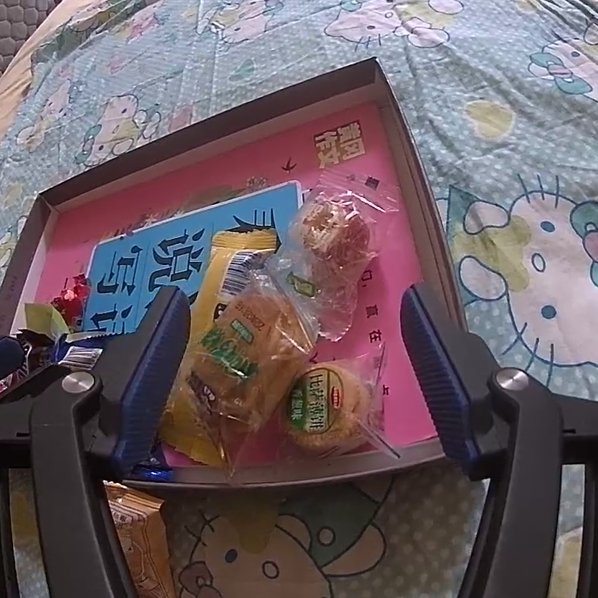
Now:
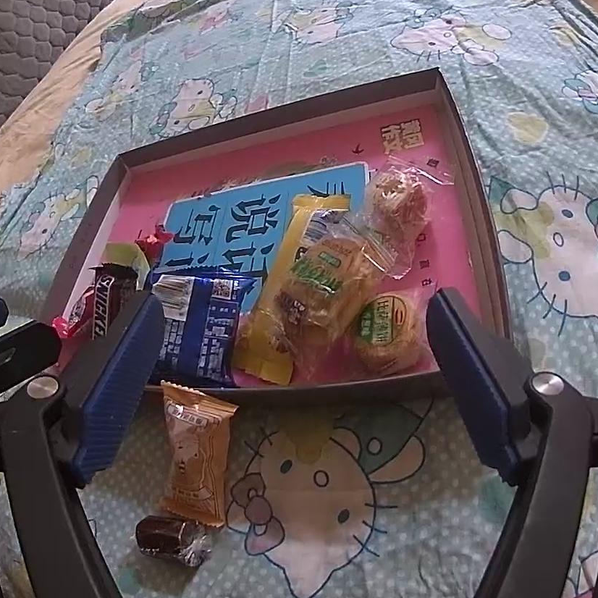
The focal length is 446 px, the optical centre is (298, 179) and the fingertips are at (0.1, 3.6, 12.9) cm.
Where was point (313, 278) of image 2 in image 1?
[223, 357]
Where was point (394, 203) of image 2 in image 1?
[324, 243]
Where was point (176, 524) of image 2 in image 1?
out of view
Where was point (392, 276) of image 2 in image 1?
[328, 338]
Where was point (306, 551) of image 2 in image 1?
out of view
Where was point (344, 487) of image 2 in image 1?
[296, 579]
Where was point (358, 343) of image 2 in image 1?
[289, 428]
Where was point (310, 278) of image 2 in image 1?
[220, 356]
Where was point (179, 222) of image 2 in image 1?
[102, 268]
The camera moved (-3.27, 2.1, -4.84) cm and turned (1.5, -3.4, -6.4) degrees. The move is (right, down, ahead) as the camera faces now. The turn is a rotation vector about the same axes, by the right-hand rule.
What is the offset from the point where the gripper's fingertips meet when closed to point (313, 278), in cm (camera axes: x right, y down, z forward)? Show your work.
Match in image 1: (223, 357)
Lens distortion: significant, but it mostly cancels in the depth
Corrected for the turn = (223, 357) rotated by (-1.5, 3.4, 6.4) degrees = (229, 361)
Shift in x = 229 - 313 = -84 px
Pixels from centre = 229 - 298 = -69 px
Depth = (focal length * move right - pixels from centre * move ahead) / shift = (446 * (-3.27) - (-69) * (-4.84)) / (-84) = (-1458.42 - 333.96) / (-84) = -1792.38 / (-84) = 21.3 cm
Right of the camera = (x - centre x) * depth / focal length = (313 - 298) * 21.3 / 446 = 0.7 cm
Down from the camera = (y - centre y) * depth / focal length = (278 - 179) * 21.3 / 446 = 4.7 cm
Offset = (right, down, depth) - fingertips = (0.7, 4.7, 21.3) - (0.1, 3.6, 12.9) = (0.6, 1.1, 8.4) cm
If I closed now, would that point be between the fingertips? no
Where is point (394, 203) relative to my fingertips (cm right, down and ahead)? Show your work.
Match in image 1: (324, 243)
Lens distortion: small
Corrected for the turn = (324, 243) rotated by (-1.5, 3.4, 6.4) degrees = (343, 259)
Shift in y = 259 - 203 = 56 px
Pixels from centre = 259 - 179 = 80 px
Depth = (focal length * move down - pixels from centre * move ahead) / shift = (446 * 2.1 - 80 * (-4.84)) / 56 = (936.6 - (-387.2)) / 56 = 1323.8 / 56 = 23.6 cm
Right of the camera = (x - centre x) * depth / focal length = (394 - 298) * 23.6 / 446 = 5.1 cm
Down from the camera = (y - centre y) * depth / focal length = (203 - 179) * 23.6 / 446 = 1.3 cm
Offset = (right, down, depth) - fingertips = (5.1, 1.3, 23.6) - (0.1, 3.6, 12.9) = (5.0, -2.3, 10.7) cm
If I closed now, would that point be between the fingertips? no
